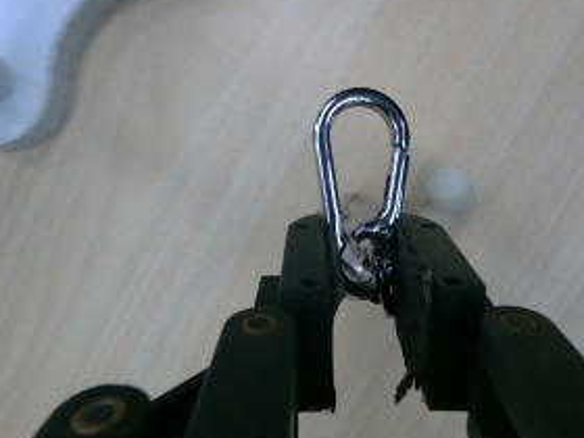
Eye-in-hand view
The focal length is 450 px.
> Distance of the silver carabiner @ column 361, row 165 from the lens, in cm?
19.7 cm.
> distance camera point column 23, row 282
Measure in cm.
22.1 cm.
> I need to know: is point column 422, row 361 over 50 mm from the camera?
Yes.
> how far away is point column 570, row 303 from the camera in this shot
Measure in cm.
19.0 cm.
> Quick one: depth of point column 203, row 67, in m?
0.202 m.
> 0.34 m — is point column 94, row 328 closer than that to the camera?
Yes.
